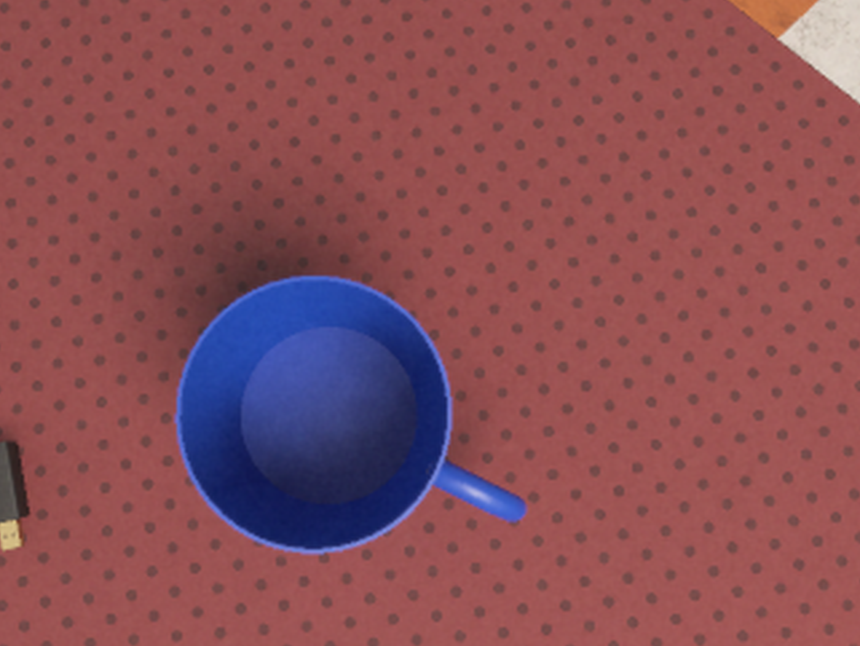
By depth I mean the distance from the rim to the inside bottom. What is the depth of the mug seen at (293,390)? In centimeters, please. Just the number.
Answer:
10
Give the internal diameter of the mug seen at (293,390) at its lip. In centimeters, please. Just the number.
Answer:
9
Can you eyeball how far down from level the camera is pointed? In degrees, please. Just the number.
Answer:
82
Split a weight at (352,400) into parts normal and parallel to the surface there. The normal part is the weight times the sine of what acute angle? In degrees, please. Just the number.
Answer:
90
